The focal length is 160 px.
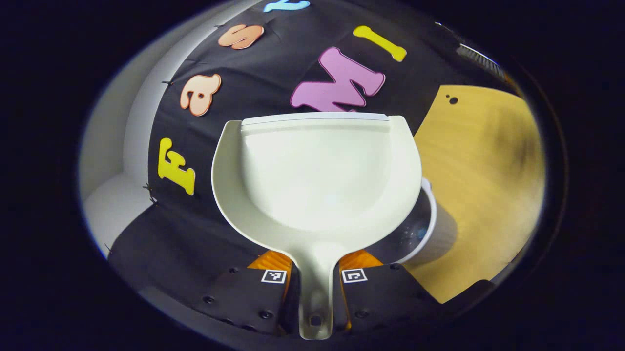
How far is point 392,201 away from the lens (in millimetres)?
118

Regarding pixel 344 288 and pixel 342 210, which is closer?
pixel 344 288

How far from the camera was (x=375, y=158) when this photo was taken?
0.443 feet

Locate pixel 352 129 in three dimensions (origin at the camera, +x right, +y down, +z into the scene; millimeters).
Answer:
(38, -53, 136)

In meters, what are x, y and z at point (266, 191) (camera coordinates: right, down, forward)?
(-0.042, 0.013, 0.138)

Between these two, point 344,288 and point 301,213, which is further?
point 301,213

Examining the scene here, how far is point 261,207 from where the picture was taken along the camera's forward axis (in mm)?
137

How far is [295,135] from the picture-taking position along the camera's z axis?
0.139 meters

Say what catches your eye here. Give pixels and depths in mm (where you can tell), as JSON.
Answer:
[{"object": "bin", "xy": [429, 229]}, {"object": "dustpan", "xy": [317, 175], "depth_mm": 137}]

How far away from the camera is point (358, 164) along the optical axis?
0.135 meters

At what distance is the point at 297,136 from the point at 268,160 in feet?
0.121

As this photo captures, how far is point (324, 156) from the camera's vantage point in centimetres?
13.7

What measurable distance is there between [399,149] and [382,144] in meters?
0.018

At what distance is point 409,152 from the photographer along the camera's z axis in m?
0.117

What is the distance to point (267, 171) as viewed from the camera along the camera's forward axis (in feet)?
0.460

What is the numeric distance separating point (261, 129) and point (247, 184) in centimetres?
6.2

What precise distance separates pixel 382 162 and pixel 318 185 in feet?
0.214
